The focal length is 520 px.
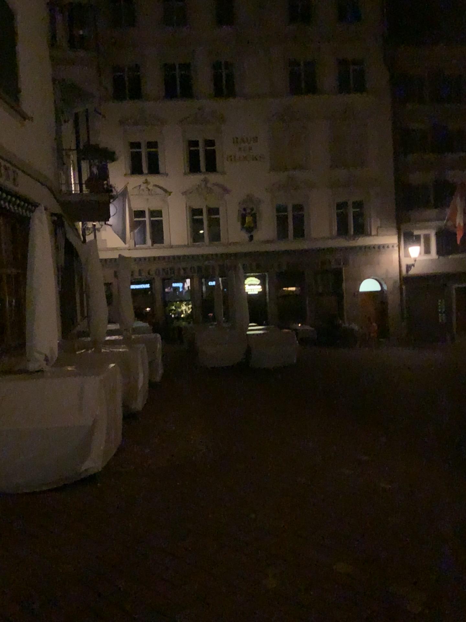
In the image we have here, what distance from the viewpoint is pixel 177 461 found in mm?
4938

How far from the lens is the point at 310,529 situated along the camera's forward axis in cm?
355

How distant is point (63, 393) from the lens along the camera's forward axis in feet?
13.9

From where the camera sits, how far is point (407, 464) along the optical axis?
4.92 m

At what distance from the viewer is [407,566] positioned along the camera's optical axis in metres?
3.11

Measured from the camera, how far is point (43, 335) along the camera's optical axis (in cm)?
470

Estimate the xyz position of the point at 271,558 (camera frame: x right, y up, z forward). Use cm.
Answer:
(24, -154, 313)

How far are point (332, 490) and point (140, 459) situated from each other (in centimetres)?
186

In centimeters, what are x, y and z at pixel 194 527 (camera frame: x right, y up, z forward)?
(-26, -153, 354)

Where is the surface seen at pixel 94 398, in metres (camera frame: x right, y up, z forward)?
(-1.14, -0.78, 4.27)

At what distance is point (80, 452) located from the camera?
423 cm

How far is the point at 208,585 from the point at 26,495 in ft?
6.37

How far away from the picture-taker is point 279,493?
4.19 m

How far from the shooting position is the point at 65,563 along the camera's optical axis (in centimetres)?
306

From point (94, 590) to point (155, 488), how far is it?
1.48 metres
